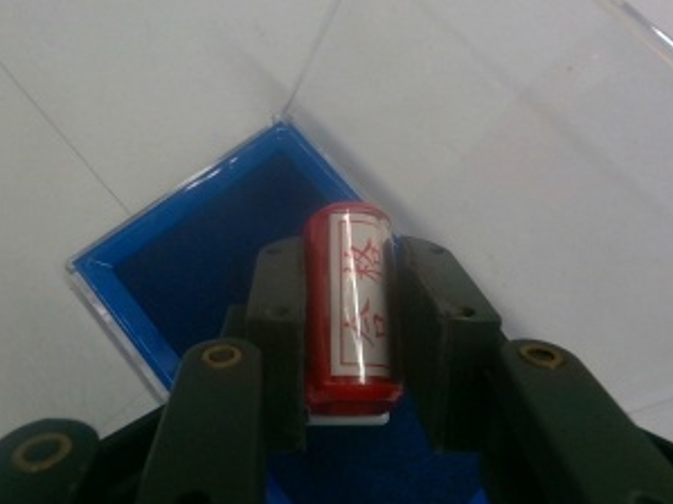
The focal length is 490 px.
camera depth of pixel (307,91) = 191 millimeters
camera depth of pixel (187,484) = 48 millimeters
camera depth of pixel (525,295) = 177 millimeters
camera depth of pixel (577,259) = 184 millimeters
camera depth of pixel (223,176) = 155 millimeters
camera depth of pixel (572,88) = 211 millimeters
